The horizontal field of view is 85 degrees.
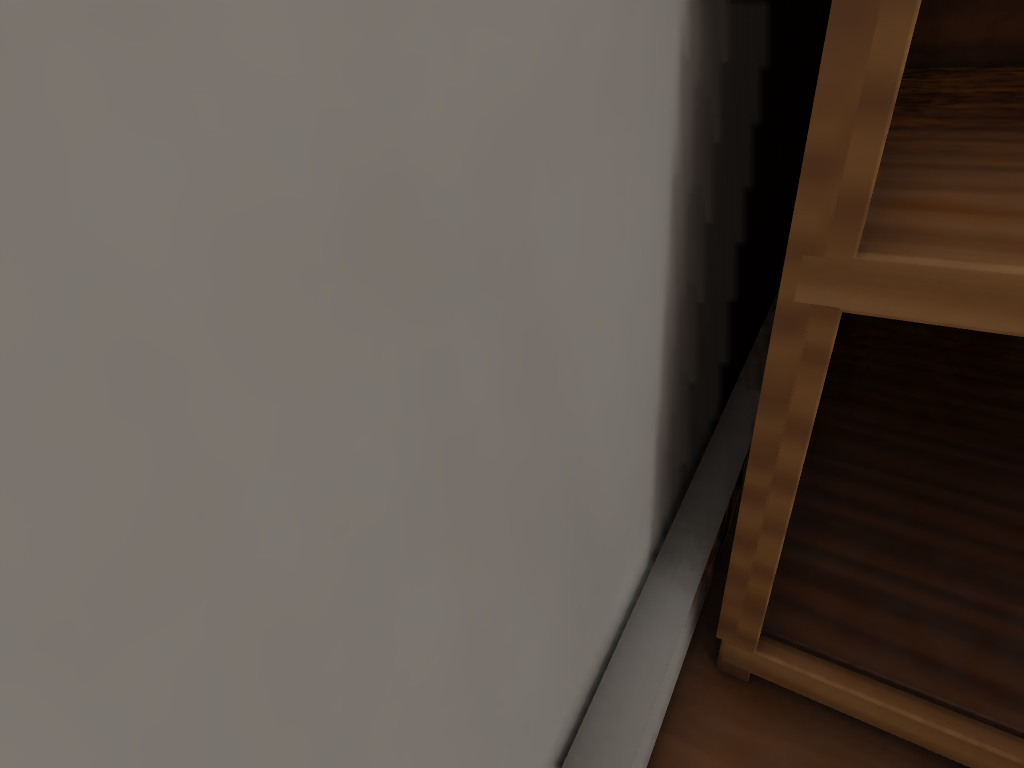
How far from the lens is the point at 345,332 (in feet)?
0.48

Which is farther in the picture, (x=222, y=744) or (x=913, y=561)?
(x=913, y=561)

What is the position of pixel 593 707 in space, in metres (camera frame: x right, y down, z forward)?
(0.065, 0.259, 0.451)

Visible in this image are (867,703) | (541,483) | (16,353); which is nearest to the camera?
(16,353)

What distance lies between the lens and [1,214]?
83 mm

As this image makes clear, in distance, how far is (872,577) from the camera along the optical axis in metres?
0.56

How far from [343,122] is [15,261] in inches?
2.84

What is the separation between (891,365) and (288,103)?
96.5 centimetres

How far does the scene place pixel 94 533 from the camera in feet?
0.34

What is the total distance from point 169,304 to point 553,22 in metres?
0.17

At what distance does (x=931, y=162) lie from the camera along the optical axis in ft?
1.43

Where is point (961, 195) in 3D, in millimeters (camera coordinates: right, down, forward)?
(293, -123, 367)

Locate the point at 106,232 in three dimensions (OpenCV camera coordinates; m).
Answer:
(-0.068, -0.025, 0.095)

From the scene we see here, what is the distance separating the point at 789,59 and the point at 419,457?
0.69 metres

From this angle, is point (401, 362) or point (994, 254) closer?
point (401, 362)

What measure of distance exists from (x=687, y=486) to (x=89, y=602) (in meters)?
0.63

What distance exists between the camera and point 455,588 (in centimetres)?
22.7

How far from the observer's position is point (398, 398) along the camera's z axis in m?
0.17

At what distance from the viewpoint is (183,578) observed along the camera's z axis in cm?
12.1

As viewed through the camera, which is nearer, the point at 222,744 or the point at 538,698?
the point at 222,744

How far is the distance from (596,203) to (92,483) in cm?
22.4

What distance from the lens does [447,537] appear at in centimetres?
21.3

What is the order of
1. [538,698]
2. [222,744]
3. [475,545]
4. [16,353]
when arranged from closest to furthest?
[16,353] → [222,744] → [475,545] → [538,698]
